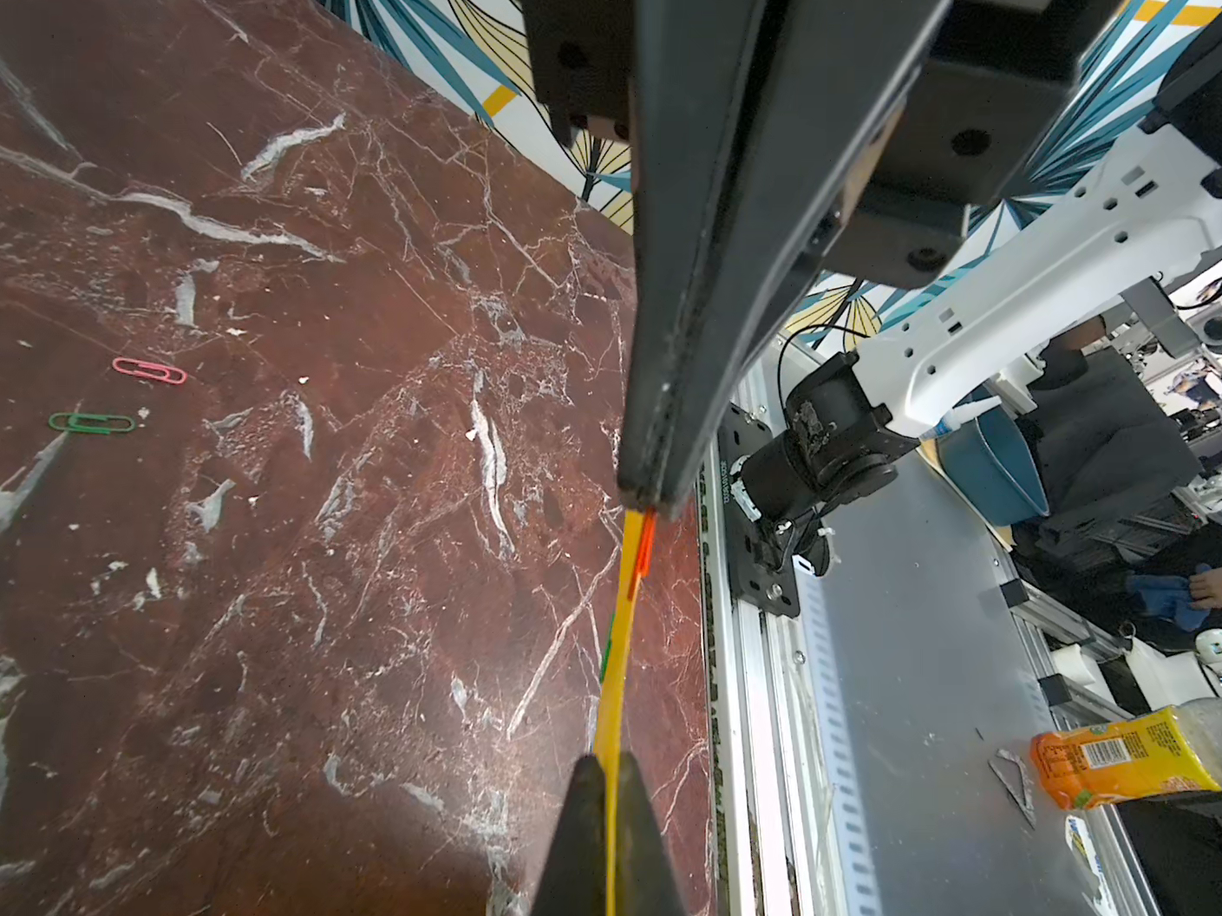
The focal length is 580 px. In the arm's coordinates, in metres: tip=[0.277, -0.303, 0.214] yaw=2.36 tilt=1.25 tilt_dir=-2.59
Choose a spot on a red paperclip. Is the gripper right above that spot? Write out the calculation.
Red paperclip: at (128, 366)
Where the gripper would land: (304, 888)
Error right in the image ≈ -0.138 m
Error up in the image ≈ 0.183 m
Image right, in the arm's axes = (cos(yaw), sin(yaw)) = (cos(2.36), sin(2.36)) = (-0.710, 0.704)
Image up, in the arm's axes = (-sin(yaw), cos(yaw)) = (-0.704, -0.710)
Move = error right · image right + error up · image up = -0.138 · (-0.710, 0.704) + 0.183 · (-0.704, -0.710) = (-0.031, -0.227) m
New position = tip + move = (0.277, -0.303) + (-0.031, -0.227) = (0.246, -0.530) m
Distance to move = √((-0.031)² + (-0.227)²) = 0.229 m
Lined up (within 0.02 m)? 0.229 ≥ 0.02, so no
